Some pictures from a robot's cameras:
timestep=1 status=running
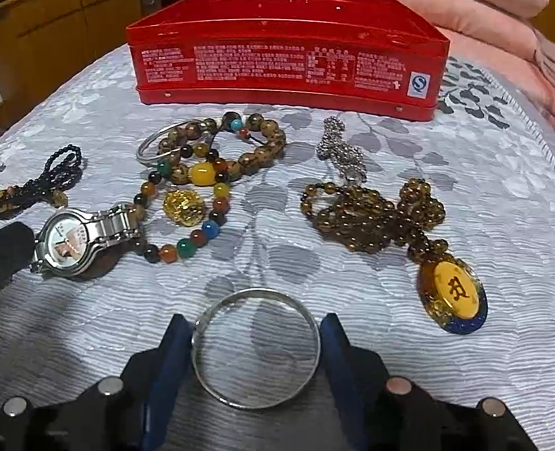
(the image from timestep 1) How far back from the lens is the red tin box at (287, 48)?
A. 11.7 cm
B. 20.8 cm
B
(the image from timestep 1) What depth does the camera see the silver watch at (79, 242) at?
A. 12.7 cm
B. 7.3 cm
A
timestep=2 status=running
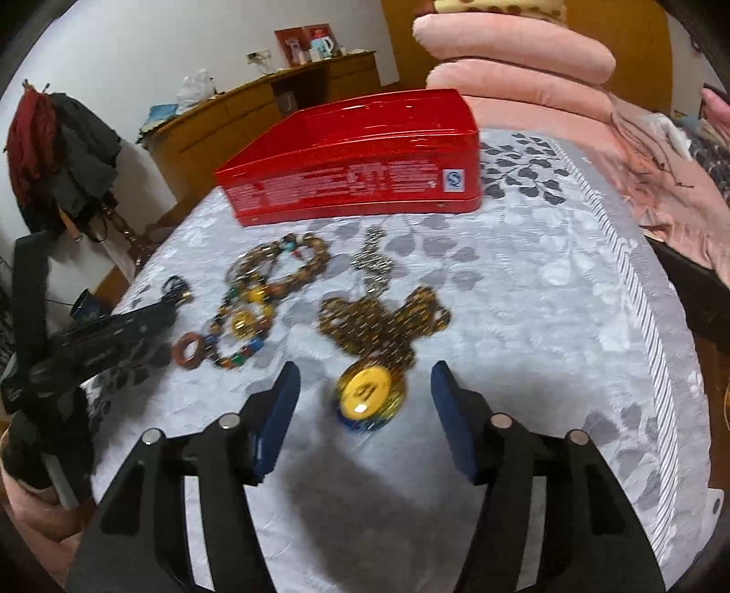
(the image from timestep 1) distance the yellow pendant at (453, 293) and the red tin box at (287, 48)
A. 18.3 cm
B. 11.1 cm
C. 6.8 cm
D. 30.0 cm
A
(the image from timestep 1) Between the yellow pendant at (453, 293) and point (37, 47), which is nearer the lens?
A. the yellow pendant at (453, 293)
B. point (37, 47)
A
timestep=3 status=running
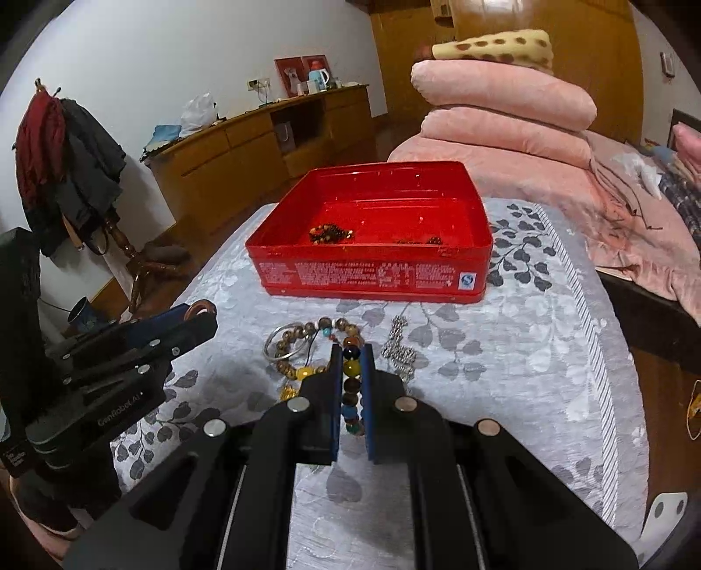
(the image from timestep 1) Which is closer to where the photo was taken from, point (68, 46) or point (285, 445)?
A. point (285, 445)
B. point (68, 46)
A
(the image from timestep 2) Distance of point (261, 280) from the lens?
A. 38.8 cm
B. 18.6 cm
B
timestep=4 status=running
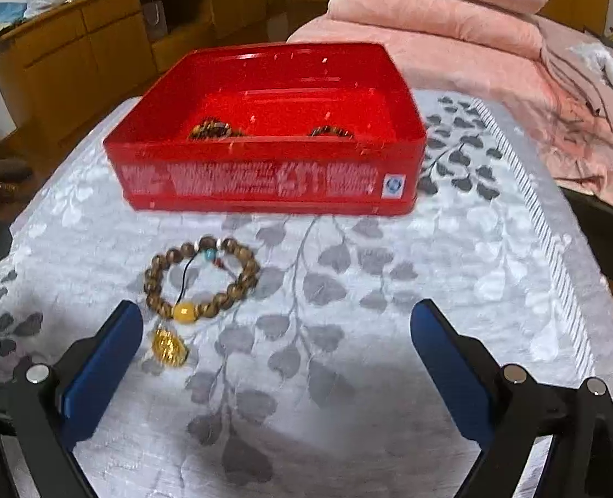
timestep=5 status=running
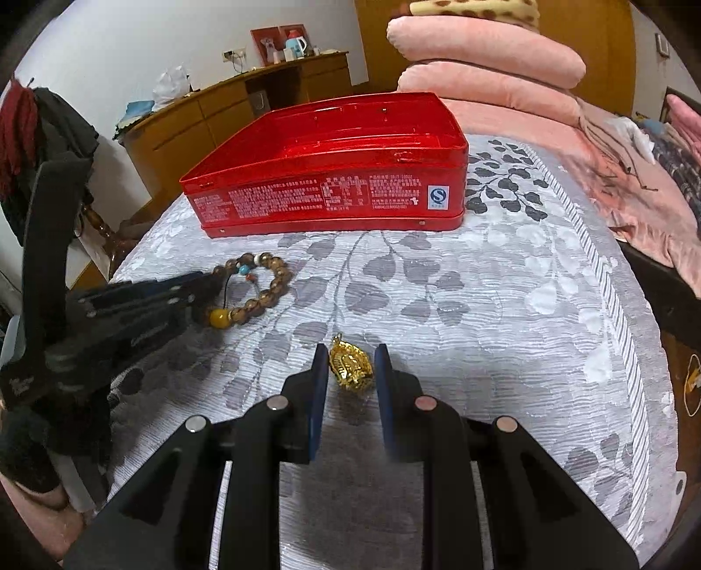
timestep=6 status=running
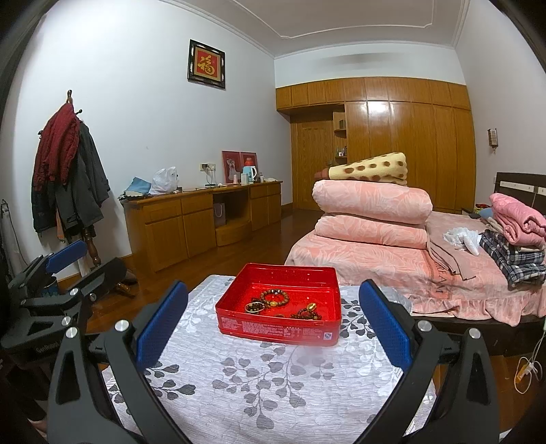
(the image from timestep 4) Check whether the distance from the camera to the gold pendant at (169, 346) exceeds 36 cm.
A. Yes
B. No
B
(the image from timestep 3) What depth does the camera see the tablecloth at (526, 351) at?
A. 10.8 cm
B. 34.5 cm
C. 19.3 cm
C
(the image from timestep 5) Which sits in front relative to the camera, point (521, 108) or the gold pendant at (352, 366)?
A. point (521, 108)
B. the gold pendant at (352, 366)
B
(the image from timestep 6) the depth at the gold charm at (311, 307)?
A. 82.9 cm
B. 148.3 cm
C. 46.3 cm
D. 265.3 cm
C
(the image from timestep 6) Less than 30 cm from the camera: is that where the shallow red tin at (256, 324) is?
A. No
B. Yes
A
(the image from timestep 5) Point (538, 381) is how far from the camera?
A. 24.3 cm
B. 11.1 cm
B
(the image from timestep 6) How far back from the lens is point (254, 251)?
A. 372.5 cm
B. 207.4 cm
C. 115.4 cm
B
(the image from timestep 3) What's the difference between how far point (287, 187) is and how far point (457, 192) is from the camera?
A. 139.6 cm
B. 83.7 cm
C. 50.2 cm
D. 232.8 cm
A
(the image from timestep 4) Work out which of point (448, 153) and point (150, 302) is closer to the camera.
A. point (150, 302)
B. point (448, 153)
A
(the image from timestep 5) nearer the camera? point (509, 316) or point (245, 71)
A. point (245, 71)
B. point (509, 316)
B
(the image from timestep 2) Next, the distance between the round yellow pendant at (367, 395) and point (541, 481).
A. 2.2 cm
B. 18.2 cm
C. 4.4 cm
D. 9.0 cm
D
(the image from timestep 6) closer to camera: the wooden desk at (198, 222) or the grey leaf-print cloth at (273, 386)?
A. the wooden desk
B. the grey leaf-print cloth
B
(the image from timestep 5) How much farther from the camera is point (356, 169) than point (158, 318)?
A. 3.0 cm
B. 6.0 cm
B
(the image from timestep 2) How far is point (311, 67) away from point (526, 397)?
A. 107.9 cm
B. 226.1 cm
B
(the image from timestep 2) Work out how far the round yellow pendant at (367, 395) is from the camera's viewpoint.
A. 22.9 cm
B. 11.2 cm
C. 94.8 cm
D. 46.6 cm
B
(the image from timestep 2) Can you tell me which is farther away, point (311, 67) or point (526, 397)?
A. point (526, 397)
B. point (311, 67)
B
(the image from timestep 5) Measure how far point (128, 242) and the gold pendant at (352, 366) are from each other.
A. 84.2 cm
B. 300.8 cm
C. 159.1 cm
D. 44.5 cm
C
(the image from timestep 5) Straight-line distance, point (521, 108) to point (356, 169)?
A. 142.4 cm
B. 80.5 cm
B
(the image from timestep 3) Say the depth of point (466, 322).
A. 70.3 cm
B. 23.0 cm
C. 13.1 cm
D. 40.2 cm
B
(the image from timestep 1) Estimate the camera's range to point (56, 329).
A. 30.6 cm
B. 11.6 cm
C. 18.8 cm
B
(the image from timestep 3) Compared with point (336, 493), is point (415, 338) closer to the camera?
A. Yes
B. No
B
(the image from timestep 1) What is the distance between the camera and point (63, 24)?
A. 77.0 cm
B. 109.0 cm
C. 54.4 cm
B
